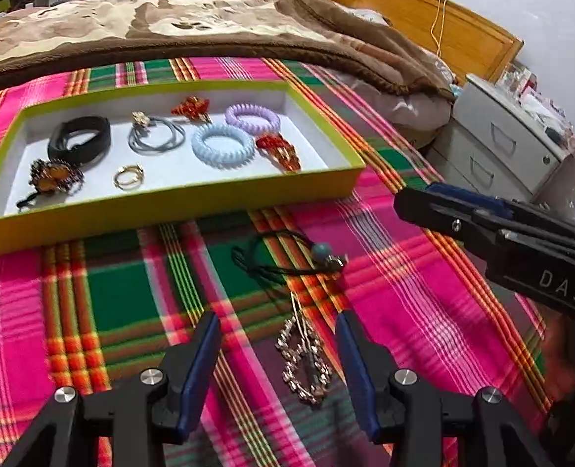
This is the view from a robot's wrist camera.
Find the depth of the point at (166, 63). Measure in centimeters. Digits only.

34.8

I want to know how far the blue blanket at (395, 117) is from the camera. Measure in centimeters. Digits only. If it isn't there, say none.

none

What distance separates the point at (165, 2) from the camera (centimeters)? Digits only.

103.3

